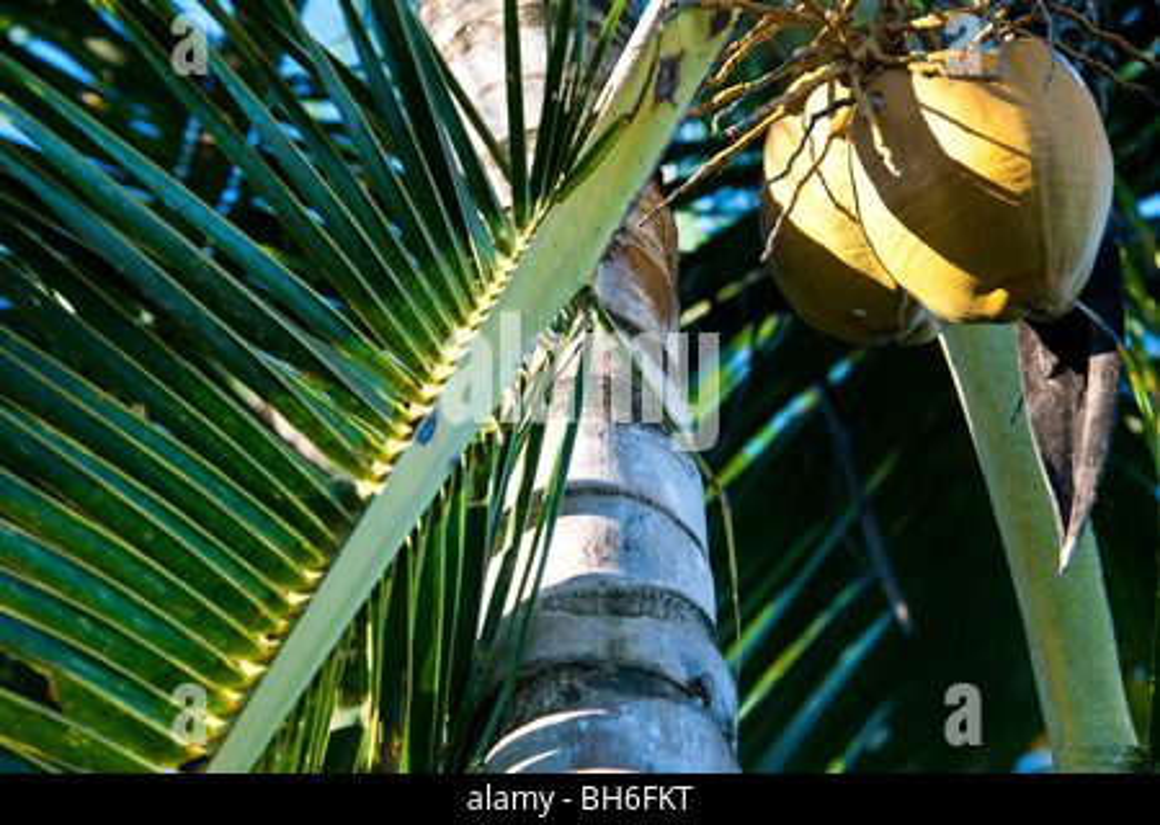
How long would a straight line from the yellow coconut at pixel (983, 181) to the spot at (398, 707) be? Reply in plain English.
=> The yellow coconut at pixel (983, 181) and the spot at (398, 707) are 0.62m apart.
How far is the yellow coconut at pixel (983, 181) from where the picture was taken? Reply in plain English.
=> Looking through the camera, the yellow coconut at pixel (983, 181) is about 1.86m away.
Measure the spot at (663, 638) to the spot at (184, 627), straight line. Reply in plain English.
=> Straight-line distance, the spot at (663, 638) to the spot at (184, 627): 0.40m.
Hey, which is nearer the camera, the spot at (184, 627) or the spot at (578, 225)? Reply in plain English.
=> In the depth comparison of the spot at (184, 627) and the spot at (578, 225), the closer one is the spot at (184, 627).
What's the camera's distance to the spot at (398, 707)? Reply in plain English.
=> The camera is separated from the spot at (398, 707) by 1.90m.
The spot at (663, 638) is how far from the camera? Reply in plain English.
=> In camera coordinates, the spot at (663, 638) has a depth of 1.89m.
